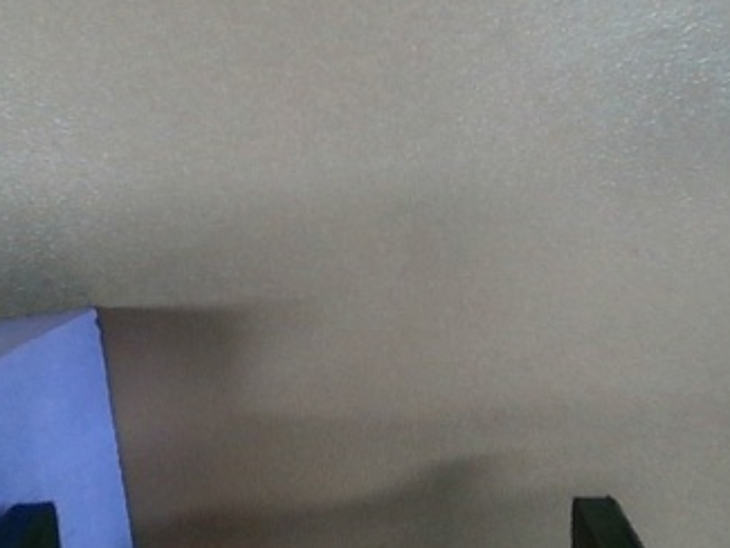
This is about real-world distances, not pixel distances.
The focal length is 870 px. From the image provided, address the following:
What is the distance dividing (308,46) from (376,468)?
9.1 centimetres

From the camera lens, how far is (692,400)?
18.3cm

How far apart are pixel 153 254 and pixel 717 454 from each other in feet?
0.41

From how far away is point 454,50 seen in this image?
17.5 cm

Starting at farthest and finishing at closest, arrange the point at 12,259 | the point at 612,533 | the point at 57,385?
1. the point at 12,259
2. the point at 57,385
3. the point at 612,533

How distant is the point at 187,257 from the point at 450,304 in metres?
0.06

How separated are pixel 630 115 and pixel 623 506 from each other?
0.269 ft

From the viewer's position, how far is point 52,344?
16.8cm

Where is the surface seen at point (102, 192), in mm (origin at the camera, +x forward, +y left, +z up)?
(185, 56, 18)

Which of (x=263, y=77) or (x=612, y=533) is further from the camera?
(x=263, y=77)

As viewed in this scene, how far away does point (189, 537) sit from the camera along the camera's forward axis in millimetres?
196

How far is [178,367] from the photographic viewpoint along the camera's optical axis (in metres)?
0.19

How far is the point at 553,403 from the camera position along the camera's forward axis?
18.5 cm

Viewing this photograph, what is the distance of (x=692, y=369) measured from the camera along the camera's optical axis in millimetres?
181

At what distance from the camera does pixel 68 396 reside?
0.566 feet

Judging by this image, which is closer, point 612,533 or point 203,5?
point 612,533

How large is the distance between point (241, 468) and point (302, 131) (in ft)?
0.24

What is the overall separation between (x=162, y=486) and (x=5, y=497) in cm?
5.0

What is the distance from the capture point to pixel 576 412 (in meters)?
0.18

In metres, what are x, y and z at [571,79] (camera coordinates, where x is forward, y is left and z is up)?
(0.174, -0.042, 0.040)

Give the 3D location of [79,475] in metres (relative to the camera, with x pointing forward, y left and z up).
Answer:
(0.174, 0.056, -0.039)

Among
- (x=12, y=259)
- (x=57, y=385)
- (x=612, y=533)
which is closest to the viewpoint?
(x=612, y=533)
